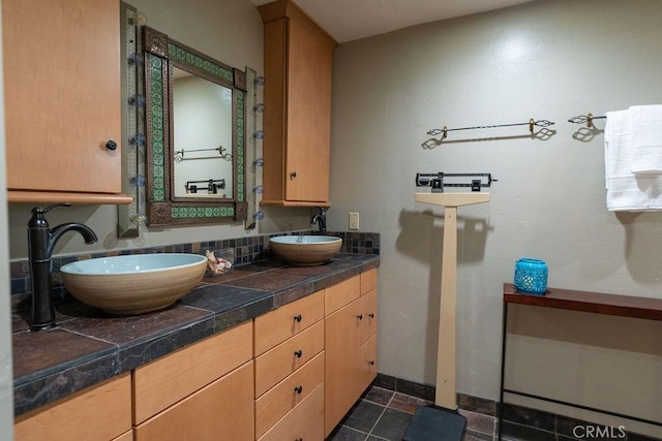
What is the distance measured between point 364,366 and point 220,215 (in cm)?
126

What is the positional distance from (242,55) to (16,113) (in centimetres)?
121

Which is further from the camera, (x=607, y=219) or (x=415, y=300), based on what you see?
(x=415, y=300)

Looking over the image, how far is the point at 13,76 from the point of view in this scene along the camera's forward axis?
0.86 metres

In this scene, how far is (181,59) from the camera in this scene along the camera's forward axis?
1.52 metres

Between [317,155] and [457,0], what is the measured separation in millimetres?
1178

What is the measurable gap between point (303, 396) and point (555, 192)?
5.47 feet

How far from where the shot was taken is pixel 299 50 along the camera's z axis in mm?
1996

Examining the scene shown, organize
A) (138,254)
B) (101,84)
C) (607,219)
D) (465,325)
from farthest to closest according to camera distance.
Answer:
1. (465,325)
2. (607,219)
3. (138,254)
4. (101,84)

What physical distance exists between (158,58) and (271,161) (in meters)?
0.76

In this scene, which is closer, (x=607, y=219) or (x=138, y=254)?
(x=138, y=254)

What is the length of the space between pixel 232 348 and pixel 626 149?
6.39 ft

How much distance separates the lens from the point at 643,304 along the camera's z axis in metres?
1.56

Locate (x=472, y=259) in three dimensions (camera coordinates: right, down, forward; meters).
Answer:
(0.85, 0.24, 2.03)

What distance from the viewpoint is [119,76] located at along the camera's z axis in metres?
1.09

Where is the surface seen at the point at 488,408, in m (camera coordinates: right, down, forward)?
(0.94, 1.12, 2.00)

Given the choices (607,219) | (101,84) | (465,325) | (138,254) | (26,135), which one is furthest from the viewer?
(465,325)

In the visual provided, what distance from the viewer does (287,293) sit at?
1.33 meters

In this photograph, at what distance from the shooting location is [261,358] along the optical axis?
1196mm

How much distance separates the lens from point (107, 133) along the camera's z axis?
1.07m

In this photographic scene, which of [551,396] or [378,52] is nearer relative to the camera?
[551,396]

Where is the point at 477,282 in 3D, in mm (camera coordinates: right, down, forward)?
(877, 372, 2014)

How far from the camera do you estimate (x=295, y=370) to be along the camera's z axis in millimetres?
1403
